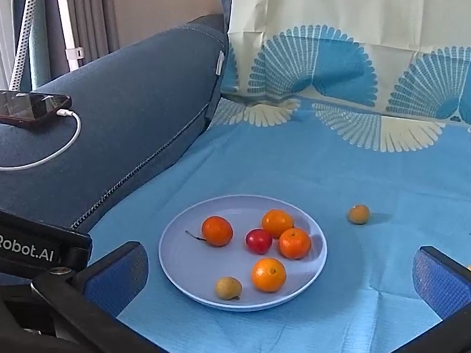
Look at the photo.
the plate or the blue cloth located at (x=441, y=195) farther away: the blue cloth
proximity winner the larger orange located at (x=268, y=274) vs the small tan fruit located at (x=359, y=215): the larger orange
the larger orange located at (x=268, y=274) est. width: 36 millimetres
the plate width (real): 192 millimetres
